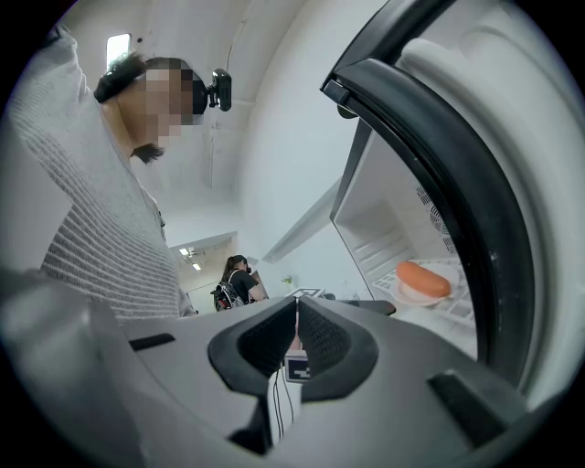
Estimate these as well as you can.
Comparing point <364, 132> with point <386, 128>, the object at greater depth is point <364, 132>.
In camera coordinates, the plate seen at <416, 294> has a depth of one hundred ninety-five millimetres.
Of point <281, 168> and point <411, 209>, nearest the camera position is point <411, 209>.
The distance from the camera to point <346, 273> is one thousand eighty-six millimetres.
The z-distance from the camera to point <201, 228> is two thousand one hundred millimetres.
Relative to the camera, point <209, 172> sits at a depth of two thousand one hundred nine millimetres.
